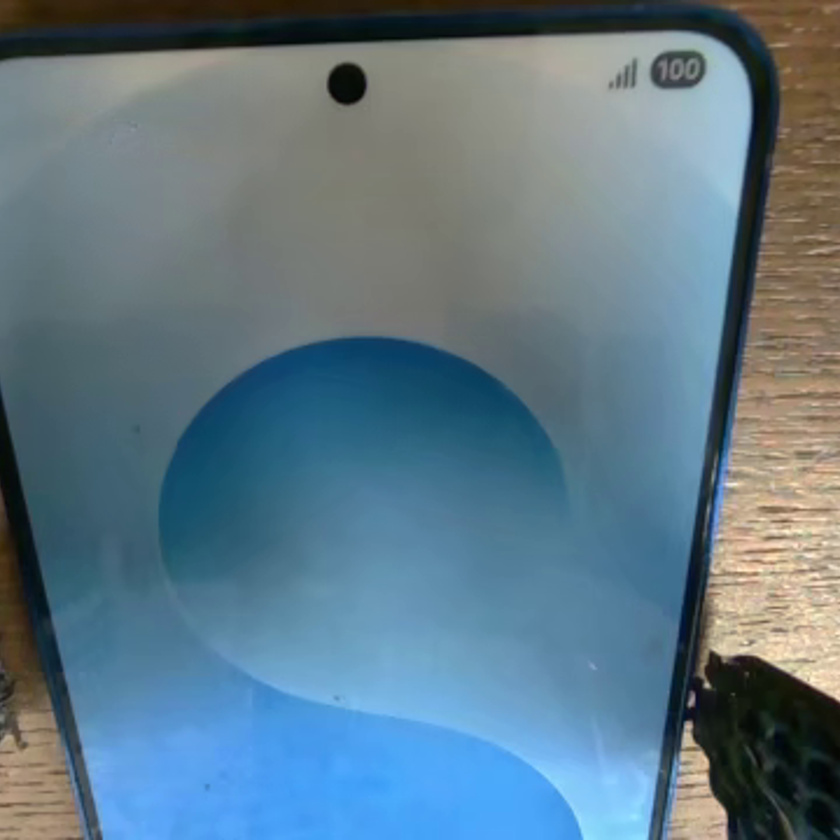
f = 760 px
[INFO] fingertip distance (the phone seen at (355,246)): 0.055 m
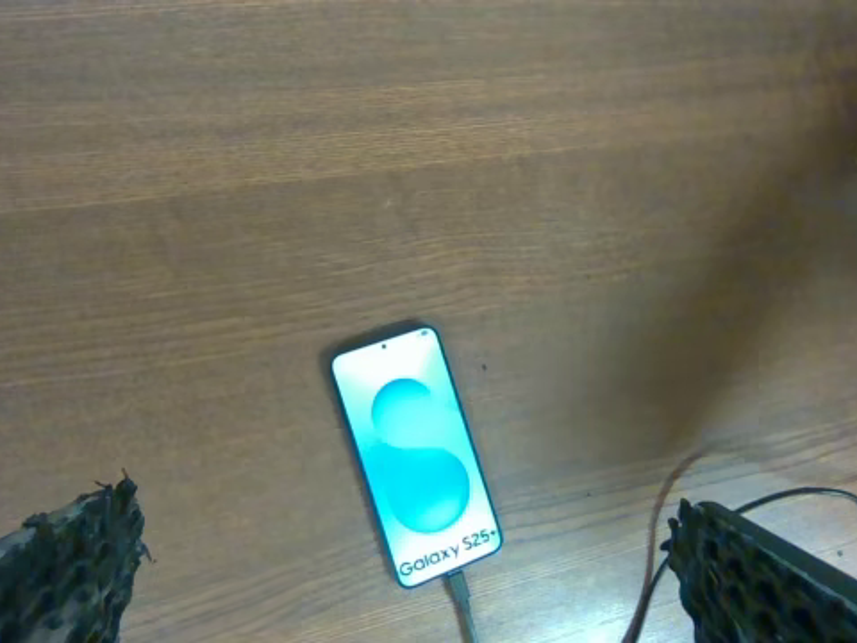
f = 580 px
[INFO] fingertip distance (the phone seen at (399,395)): 0.280 m
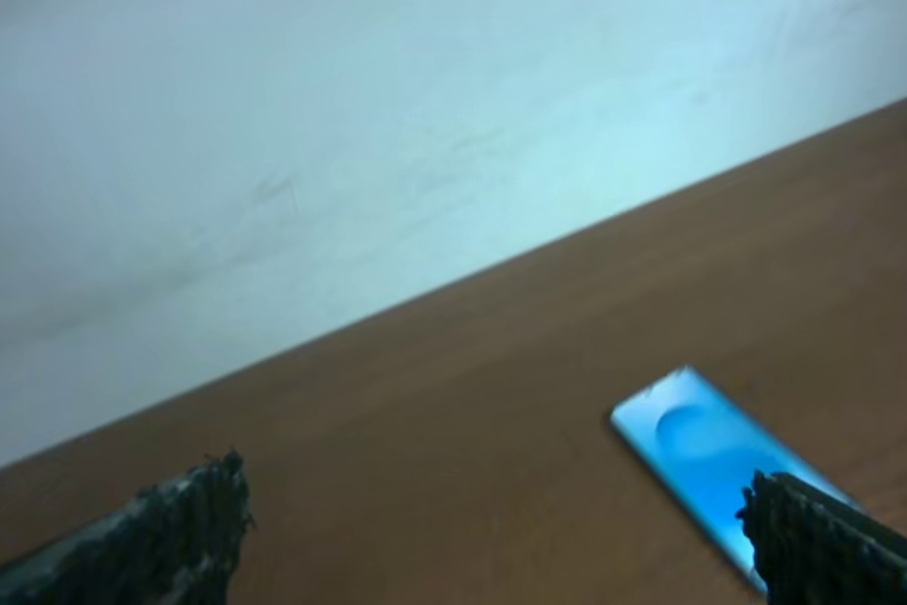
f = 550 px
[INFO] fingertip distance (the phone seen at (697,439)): 0.315 m
